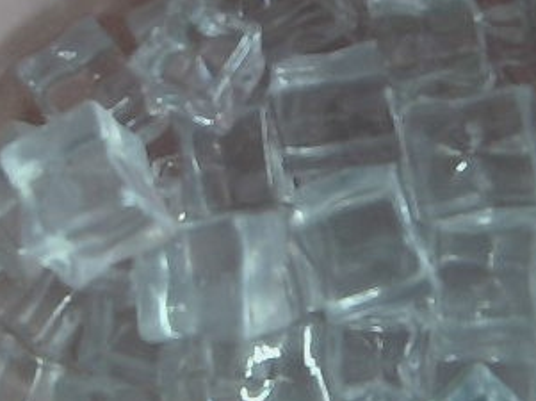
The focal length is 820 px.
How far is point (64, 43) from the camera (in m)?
0.169
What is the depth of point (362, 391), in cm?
16.4
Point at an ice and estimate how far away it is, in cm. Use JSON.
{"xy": [79, 173], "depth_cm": 14.4}
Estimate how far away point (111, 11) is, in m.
0.170
